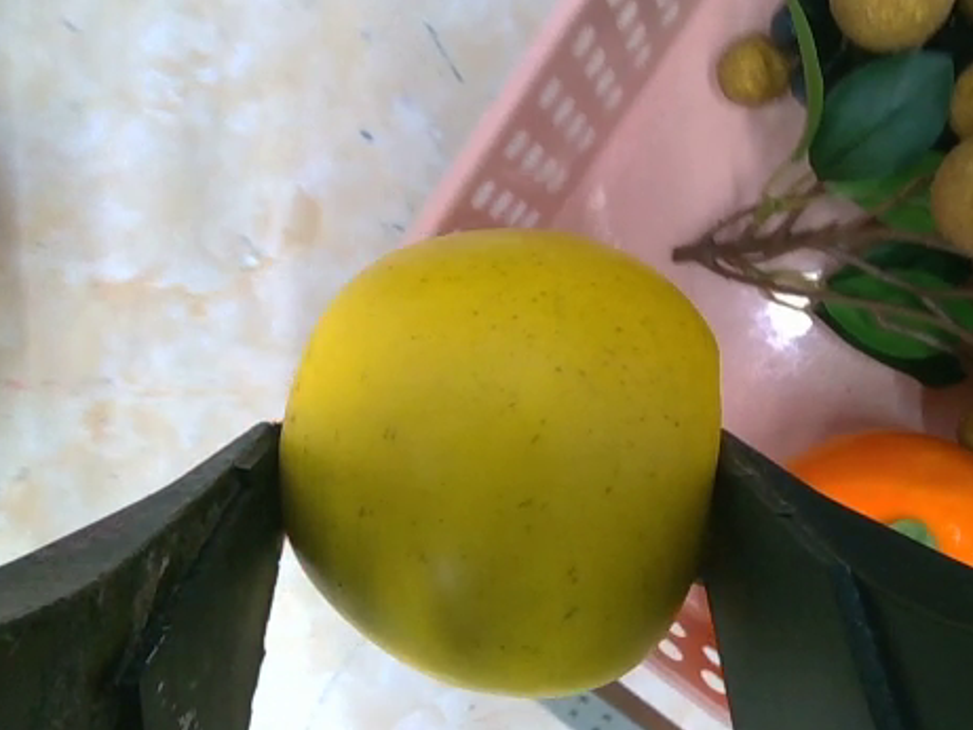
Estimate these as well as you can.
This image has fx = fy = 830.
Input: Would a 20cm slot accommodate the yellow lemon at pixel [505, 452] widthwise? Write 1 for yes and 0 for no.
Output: 1
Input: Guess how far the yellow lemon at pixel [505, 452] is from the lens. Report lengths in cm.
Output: The camera is 11.0cm from the yellow lemon at pixel [505, 452].
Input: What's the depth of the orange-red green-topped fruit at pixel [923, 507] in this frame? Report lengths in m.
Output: I'd estimate 0.202m.
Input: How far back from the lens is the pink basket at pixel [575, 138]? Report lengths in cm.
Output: Around 23.9cm.
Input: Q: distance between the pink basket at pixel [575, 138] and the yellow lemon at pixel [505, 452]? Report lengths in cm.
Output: Roughly 14.8cm.
